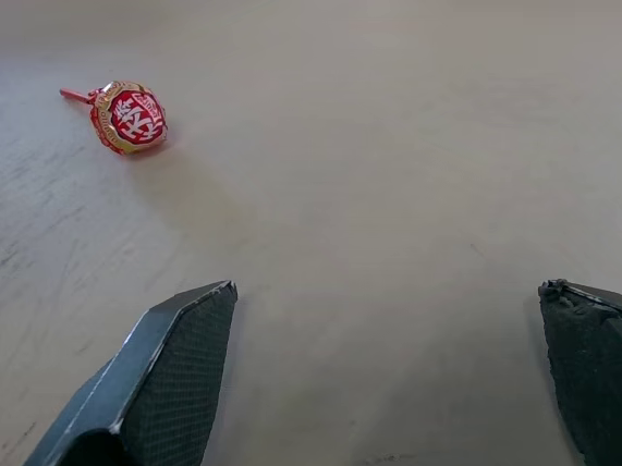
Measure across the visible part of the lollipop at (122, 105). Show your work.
Actual size: about 2.4 cm
Edges: (95, 129), (144, 87)
Size in pixels = sqrt((144 - 95)^2 + (129 - 87)^2) = 65 px
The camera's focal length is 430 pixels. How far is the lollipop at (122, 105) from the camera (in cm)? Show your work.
Depth = focal length * actual size / size in pixels = 430 * 2.4 / 65 = 15.9 cm
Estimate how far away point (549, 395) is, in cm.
9.4
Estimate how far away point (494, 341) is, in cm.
10.2
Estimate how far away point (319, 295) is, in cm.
11.3
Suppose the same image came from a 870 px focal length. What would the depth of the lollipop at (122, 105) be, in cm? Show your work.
Depth = focal length * actual size / size in pixels = 870 * 2.4 / 65 = 32.1 cm
